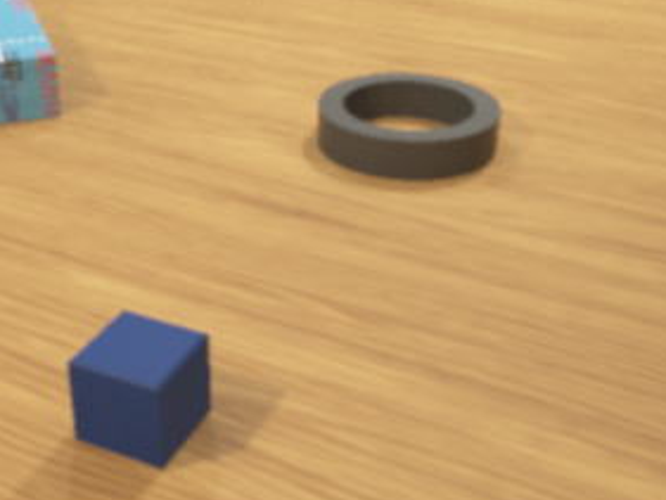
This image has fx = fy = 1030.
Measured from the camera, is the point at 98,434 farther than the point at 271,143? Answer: No.
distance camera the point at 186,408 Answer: 36.4cm.
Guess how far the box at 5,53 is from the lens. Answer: 60.9cm.
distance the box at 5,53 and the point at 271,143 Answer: 17.4cm.
